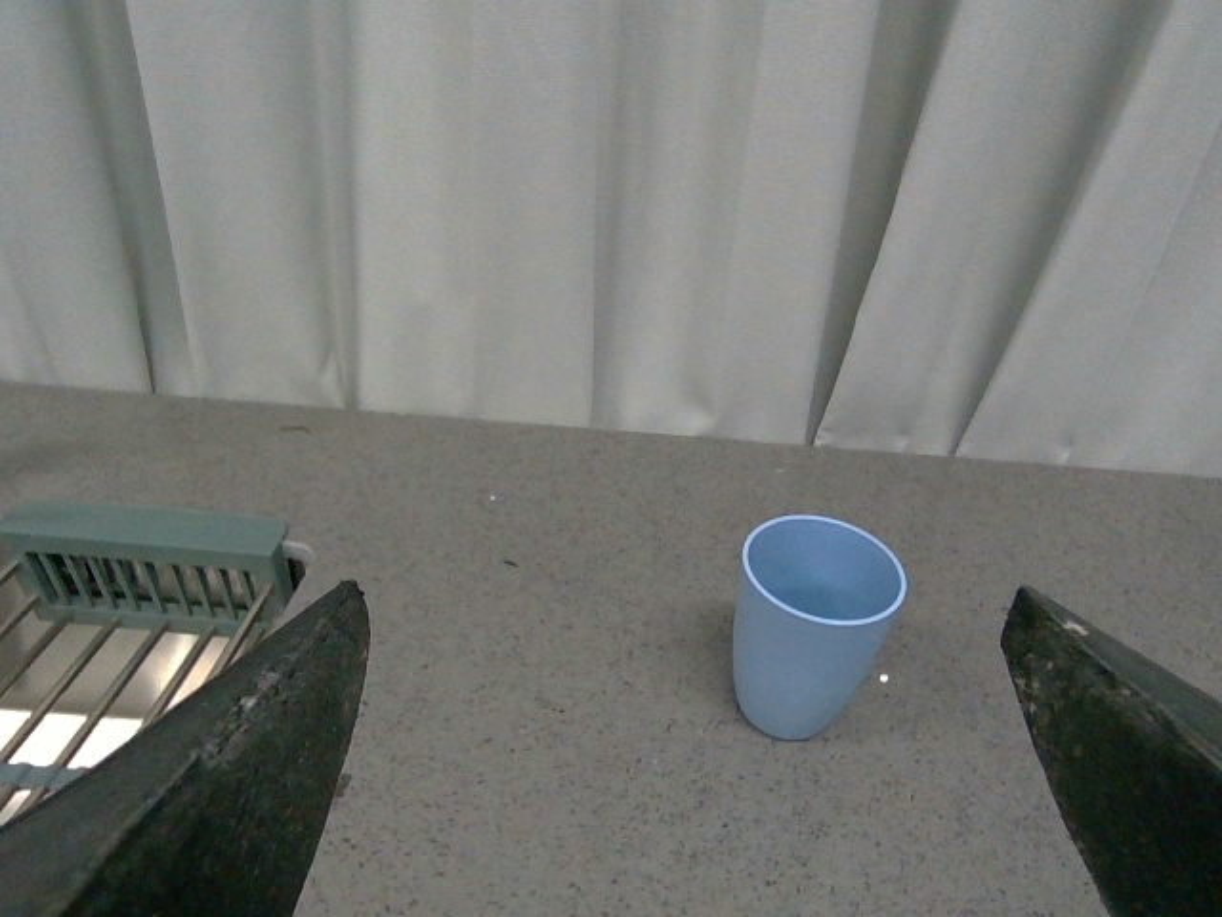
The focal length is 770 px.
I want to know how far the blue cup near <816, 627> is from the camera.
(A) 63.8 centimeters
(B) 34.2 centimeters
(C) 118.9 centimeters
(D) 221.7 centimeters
B
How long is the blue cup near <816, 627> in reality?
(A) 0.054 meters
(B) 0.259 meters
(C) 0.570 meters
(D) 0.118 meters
D
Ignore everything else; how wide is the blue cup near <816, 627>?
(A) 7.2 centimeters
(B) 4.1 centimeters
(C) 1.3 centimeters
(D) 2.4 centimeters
A
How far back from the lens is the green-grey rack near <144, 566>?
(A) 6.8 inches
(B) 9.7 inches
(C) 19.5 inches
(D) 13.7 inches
C
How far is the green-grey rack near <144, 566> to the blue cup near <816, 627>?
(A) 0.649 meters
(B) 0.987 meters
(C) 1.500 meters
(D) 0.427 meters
D
